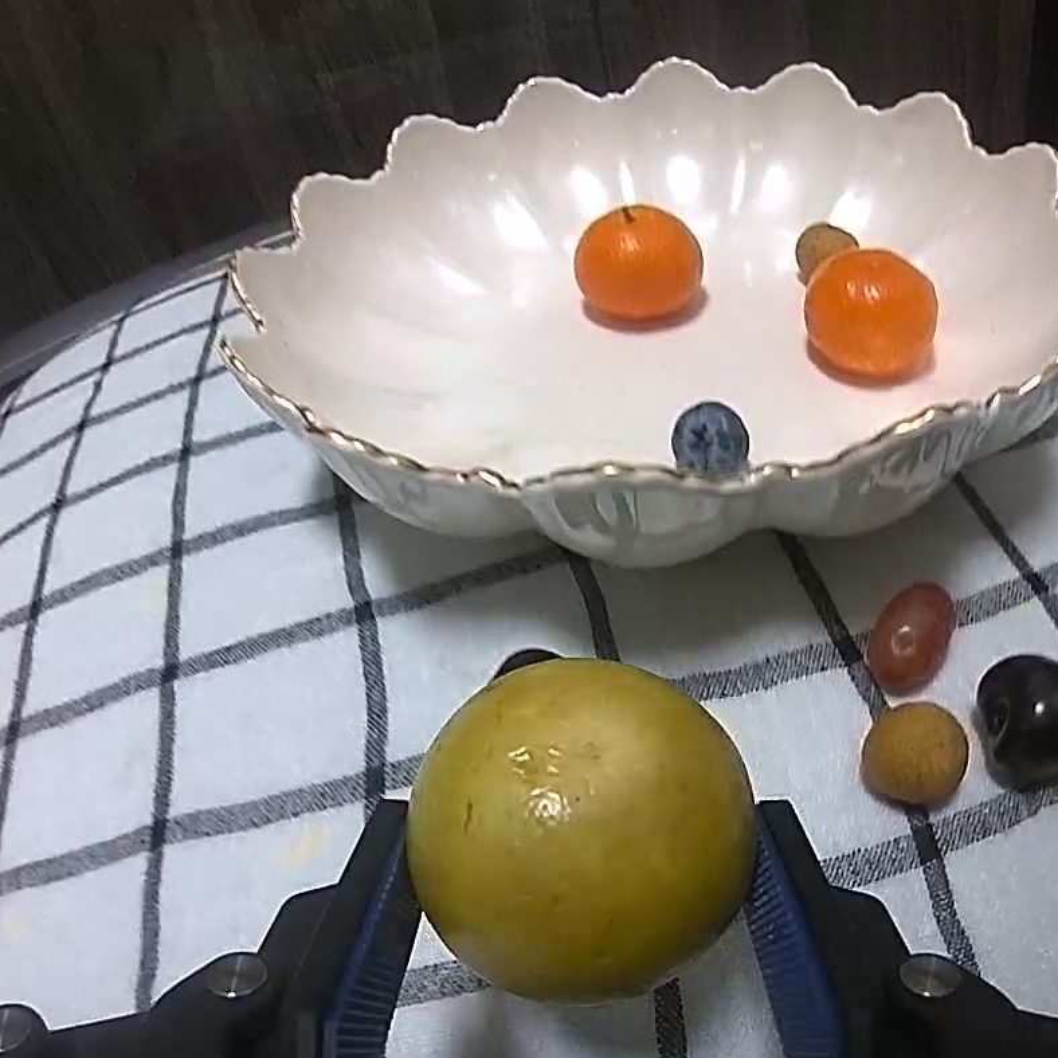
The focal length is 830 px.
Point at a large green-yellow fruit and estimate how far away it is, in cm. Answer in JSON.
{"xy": [579, 839], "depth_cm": 9.0}
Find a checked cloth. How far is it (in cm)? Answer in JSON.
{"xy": [155, 663], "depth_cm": 22.4}
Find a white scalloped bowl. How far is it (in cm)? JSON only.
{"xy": [423, 337], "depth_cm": 29.5}
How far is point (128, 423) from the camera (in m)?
0.309
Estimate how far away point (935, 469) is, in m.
0.166
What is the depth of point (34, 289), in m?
0.512
